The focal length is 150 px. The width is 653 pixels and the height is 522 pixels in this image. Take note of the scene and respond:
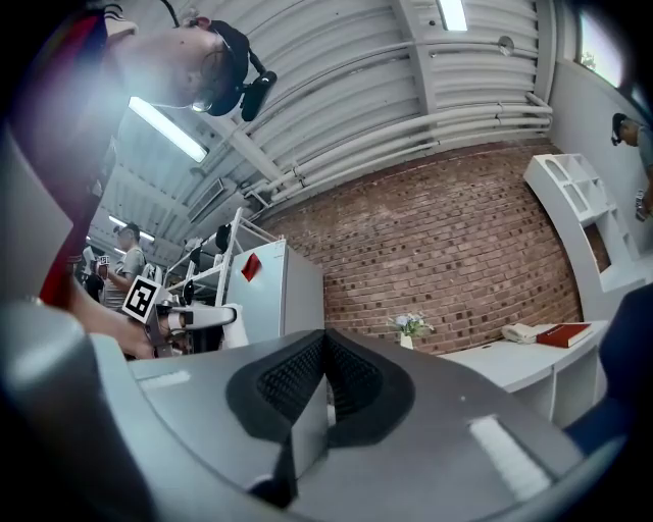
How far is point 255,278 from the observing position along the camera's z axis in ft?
2.87

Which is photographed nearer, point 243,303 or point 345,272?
point 243,303

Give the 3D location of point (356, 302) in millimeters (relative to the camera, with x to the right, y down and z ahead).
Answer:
(222, 350, 1172)

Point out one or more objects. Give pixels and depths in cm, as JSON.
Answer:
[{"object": "brick wall", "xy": [460, 233], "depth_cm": 95.5}]

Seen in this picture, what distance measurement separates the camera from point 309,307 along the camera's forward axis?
1008 millimetres

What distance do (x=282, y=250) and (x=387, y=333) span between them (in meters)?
0.91

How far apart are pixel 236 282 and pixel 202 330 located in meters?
0.87

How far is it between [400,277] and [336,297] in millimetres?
538

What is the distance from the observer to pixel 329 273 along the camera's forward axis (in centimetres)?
137.6

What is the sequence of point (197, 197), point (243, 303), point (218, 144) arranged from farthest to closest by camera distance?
point (197, 197) > point (218, 144) > point (243, 303)

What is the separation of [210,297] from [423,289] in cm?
251.7

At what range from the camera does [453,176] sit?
110.4 centimetres

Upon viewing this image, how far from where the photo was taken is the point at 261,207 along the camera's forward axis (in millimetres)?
2043

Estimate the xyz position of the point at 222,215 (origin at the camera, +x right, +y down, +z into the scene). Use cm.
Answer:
(-166.2, -66.6, 211.2)

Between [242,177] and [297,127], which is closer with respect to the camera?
[297,127]

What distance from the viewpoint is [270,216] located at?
7.137 feet

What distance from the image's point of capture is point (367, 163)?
55.02 inches

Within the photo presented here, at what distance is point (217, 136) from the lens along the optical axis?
4.198 feet
